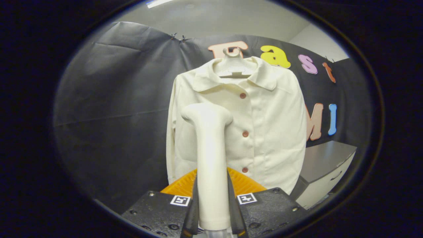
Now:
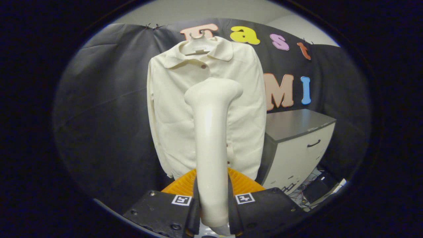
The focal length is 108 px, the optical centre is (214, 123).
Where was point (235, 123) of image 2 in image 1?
[272, 168]
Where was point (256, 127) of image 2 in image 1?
[293, 170]
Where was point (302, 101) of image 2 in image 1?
[329, 132]
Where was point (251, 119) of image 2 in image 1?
[290, 163]
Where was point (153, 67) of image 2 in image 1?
[178, 87]
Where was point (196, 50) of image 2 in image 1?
[232, 72]
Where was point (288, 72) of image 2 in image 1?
[317, 100]
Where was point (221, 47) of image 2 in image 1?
[263, 71]
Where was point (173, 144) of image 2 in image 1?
hidden
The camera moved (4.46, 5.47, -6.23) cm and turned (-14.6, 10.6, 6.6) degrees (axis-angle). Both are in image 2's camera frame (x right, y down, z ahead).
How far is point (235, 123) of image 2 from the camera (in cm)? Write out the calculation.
Match in image 1: (272, 168)
Lens distortion: too large to triangulate
Depth by eye ~ 33.2 cm
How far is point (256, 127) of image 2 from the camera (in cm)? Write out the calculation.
Match in image 1: (293, 170)
Lens distortion: too large to triangulate
Depth by eye ~ 33.7 cm
